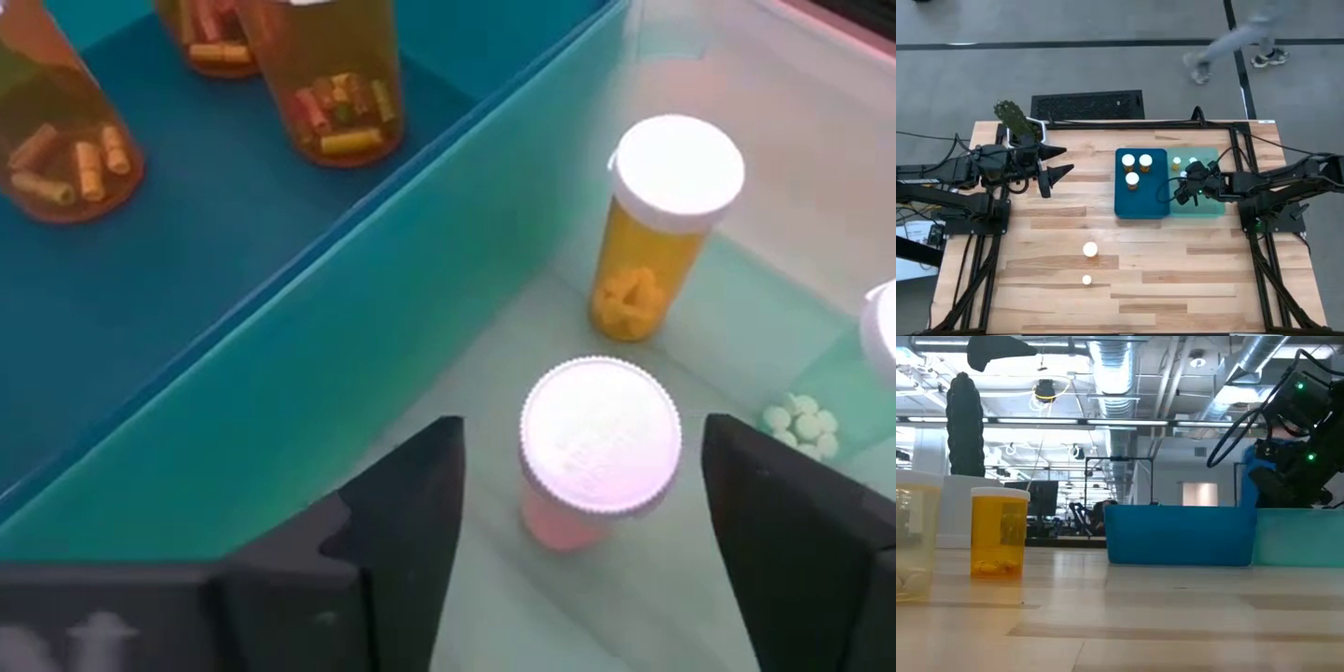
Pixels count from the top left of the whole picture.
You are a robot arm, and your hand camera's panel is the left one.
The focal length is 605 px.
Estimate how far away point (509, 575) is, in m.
0.149
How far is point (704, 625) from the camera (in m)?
0.147
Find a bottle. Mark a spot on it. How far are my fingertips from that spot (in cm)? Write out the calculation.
Where the fingertips would meet: at (583, 442), depth ~ 10.9 cm
Bottle: at (598, 448), depth ~ 9.8 cm
Ahead = object depth - fingertip depth = 9.8 - 10.9 = -1.1 cm
Right of the fingertips ~ 0.1 cm
Down from the fingertips ~ 0.0 cm
Straight-line distance = sqrt(ahead**2 + right**2 + down**2) = sqrt((-1.1)**2 + 0.1**2 + 0.0**2) = 1.1 cm
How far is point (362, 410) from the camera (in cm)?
15.3
